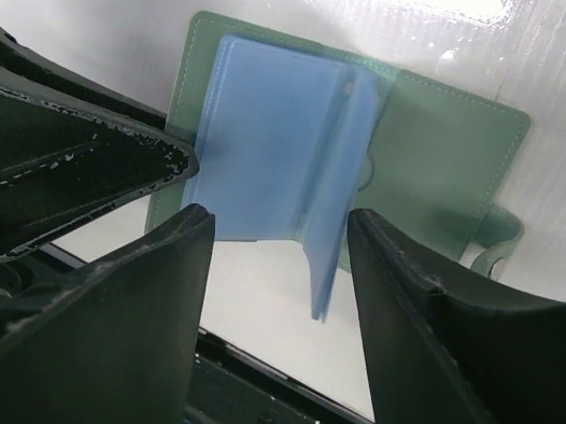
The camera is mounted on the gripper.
How far is it from the fingertips to the card holder at (287, 116) (cm)? Just the number.
=> 4.4
